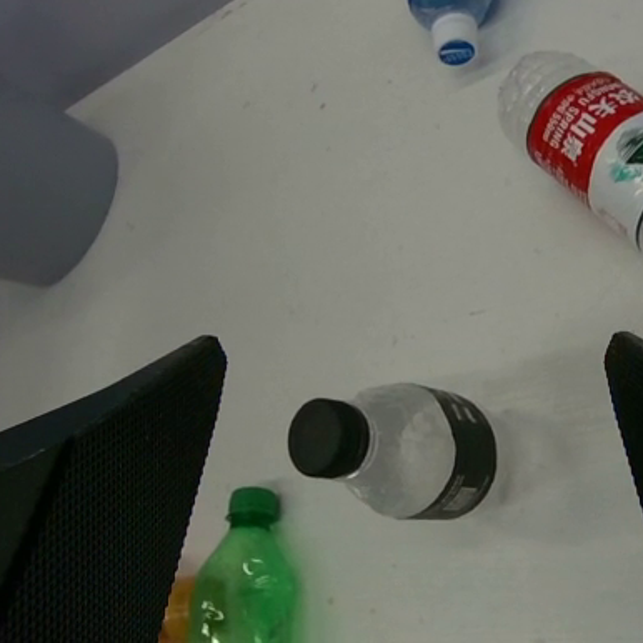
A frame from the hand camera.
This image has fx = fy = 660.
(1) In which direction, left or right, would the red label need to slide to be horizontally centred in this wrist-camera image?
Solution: left
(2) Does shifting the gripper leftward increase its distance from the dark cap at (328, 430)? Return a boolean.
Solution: False
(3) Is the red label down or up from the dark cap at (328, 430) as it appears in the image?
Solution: up
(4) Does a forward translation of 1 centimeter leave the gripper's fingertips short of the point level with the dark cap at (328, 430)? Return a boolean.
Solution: True
